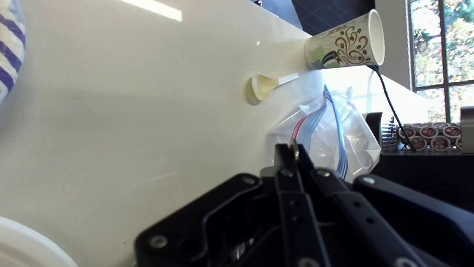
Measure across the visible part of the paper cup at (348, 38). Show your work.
Physical size ≈ 12.5 cm
Edges: (306, 41), (383, 37)
Size in pixels = sqrt((383 - 306)^2 + (41 - 37)^2) = 77 px
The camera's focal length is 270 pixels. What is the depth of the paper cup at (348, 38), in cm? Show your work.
Depth = focal length * physical size / size in pixels = 270 * 12.5 / 77 = 43.8 cm
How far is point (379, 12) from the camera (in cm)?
377.9
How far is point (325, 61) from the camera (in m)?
0.469
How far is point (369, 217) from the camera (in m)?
0.090
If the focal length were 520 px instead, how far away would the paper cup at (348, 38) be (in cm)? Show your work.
Depth = focal length * physical size / size in pixels = 520 * 12.5 / 77 = 84.4 cm
